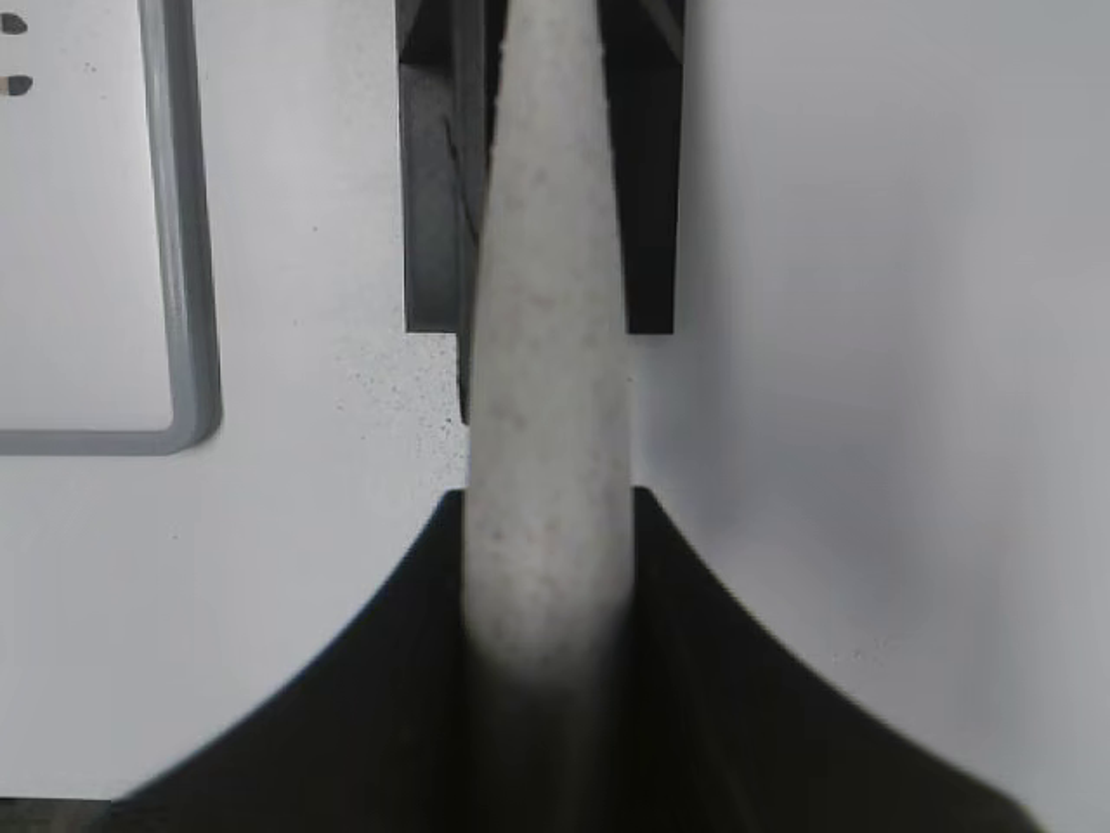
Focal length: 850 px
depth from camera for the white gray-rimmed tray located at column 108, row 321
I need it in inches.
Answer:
Approximately 9.6 inches
